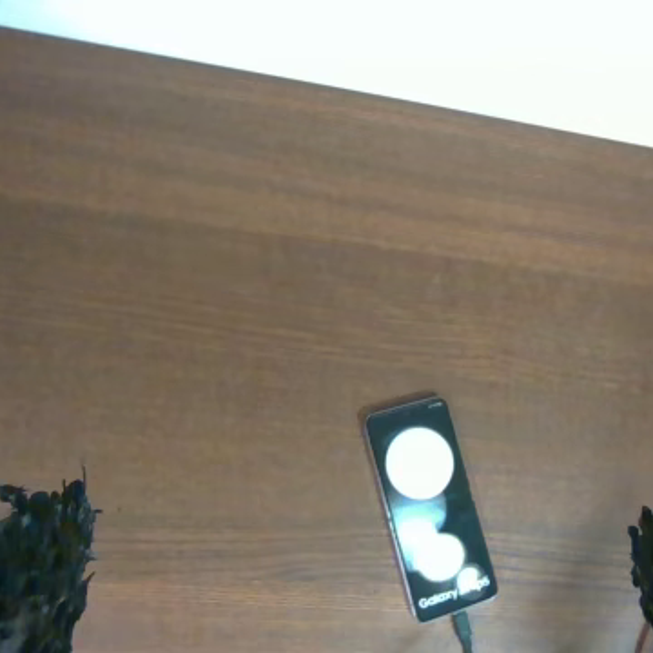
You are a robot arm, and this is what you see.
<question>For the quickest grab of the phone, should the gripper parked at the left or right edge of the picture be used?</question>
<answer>right</answer>
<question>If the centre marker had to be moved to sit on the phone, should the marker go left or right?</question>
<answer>right</answer>
